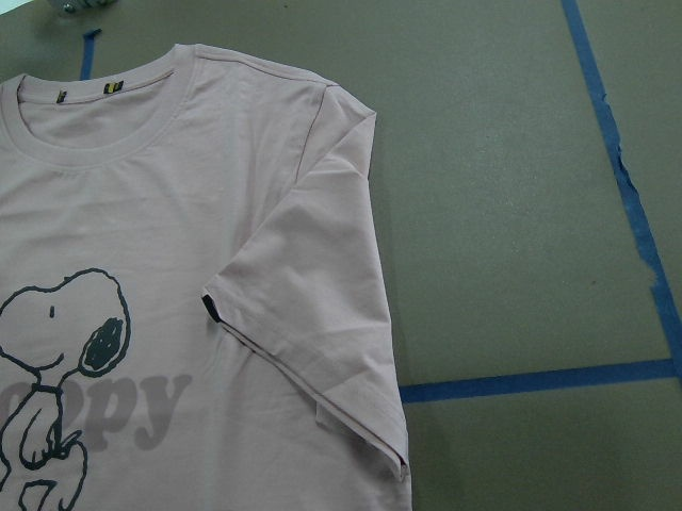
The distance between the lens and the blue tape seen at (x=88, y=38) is 453 mm.
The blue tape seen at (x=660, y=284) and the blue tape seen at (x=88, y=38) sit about 499 mm from each other.
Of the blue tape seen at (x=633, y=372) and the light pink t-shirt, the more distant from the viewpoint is the light pink t-shirt.
